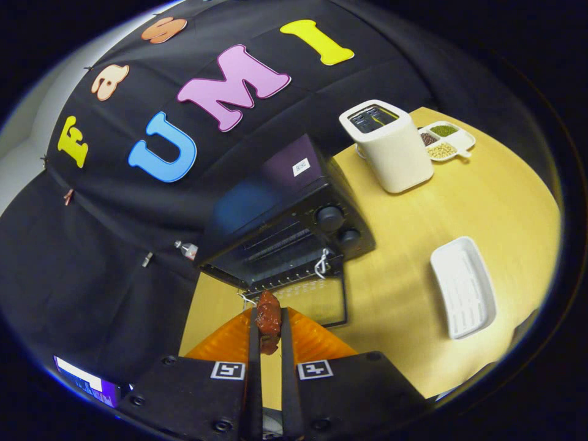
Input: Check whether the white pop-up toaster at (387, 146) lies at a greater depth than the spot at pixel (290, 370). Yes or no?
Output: Yes.
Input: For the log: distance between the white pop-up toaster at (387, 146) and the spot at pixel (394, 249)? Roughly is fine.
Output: 21 cm.
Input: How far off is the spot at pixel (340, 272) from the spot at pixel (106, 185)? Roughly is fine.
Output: 121 cm.
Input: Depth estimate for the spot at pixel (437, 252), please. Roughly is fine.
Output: 23 cm.
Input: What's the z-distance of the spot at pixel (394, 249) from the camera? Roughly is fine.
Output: 33 cm.
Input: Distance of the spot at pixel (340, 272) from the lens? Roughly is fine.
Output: 35 cm.
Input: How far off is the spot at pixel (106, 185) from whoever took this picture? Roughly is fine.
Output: 72 cm.
